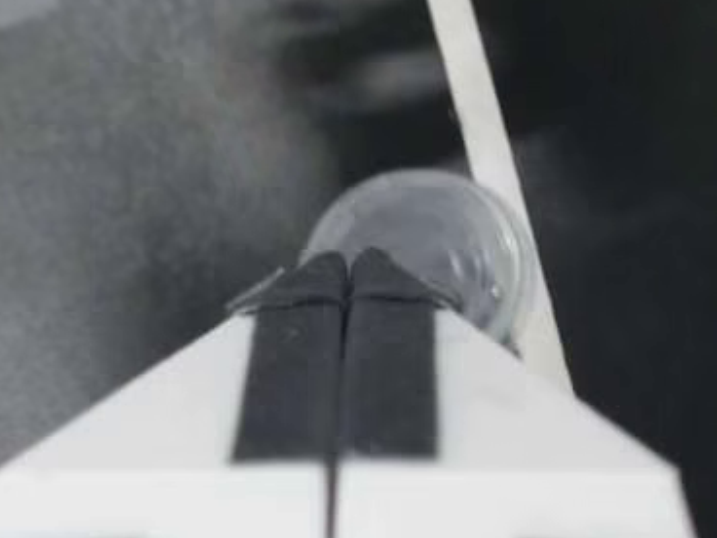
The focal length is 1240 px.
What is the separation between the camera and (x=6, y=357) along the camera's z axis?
298 mm

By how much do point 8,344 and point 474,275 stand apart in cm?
12.5

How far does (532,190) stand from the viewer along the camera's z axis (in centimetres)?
27.4

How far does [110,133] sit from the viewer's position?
1.018ft

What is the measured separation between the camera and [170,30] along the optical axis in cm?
31.5

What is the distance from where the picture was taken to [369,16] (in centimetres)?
30.0

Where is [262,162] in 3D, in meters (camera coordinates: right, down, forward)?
(-0.023, -0.025, 0.295)

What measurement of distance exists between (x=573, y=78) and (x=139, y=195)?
0.107 meters

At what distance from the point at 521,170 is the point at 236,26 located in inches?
3.29

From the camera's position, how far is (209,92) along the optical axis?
30.6 cm

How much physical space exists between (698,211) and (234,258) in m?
0.104

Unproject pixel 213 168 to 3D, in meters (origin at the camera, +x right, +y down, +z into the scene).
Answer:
(-0.035, -0.024, 0.299)

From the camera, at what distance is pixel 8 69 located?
1.069 ft

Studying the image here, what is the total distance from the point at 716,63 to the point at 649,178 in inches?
1.17

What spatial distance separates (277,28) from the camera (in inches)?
12.06

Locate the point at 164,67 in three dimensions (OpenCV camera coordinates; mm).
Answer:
(-49, -51, 312)

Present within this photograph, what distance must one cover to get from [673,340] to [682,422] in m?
0.017

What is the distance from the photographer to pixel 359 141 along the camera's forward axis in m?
0.290
